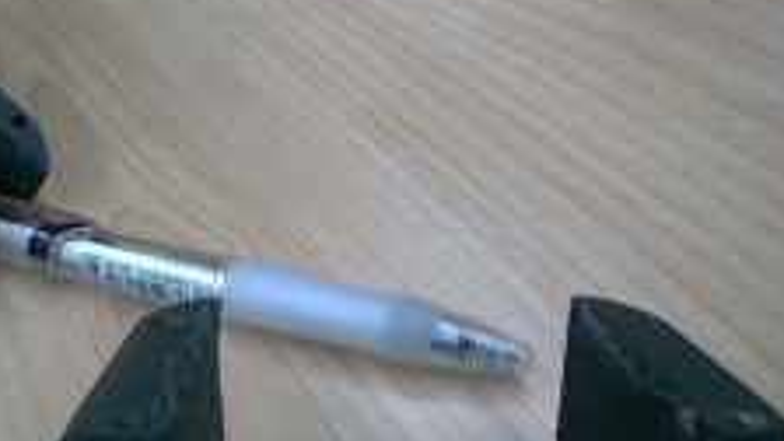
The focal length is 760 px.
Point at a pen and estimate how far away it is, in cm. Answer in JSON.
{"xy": [285, 302], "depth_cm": 13.2}
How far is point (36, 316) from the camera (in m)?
0.15
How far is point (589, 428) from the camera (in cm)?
8.8
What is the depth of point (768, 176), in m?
0.15
